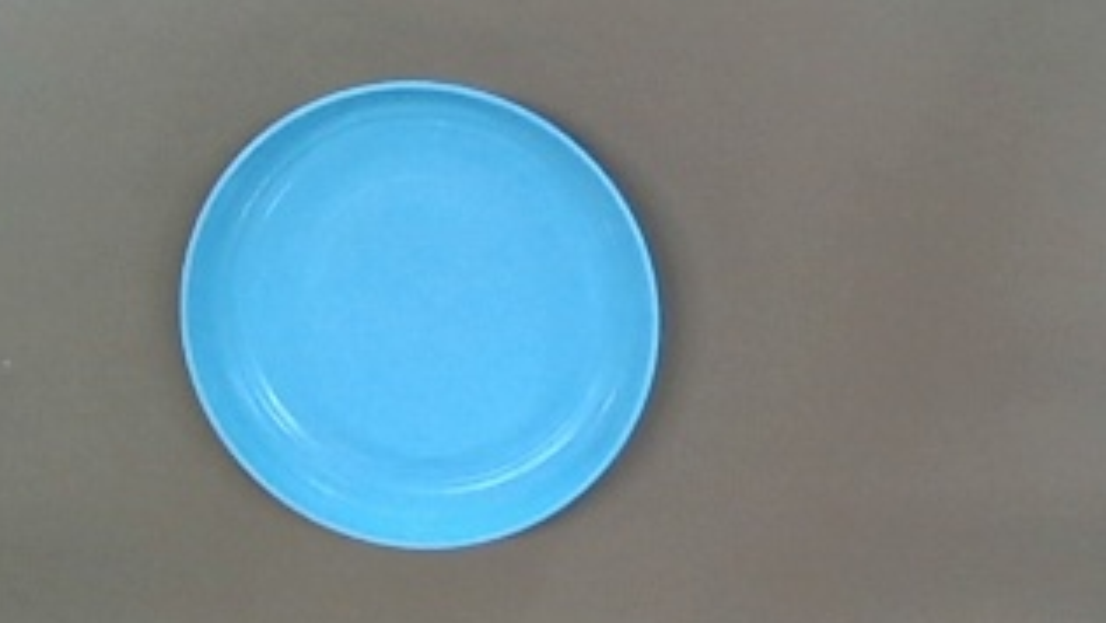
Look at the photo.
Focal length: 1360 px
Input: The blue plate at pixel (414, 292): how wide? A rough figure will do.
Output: I'd say 0.20 metres.
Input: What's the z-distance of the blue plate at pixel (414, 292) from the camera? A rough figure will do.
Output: About 0.58 metres.
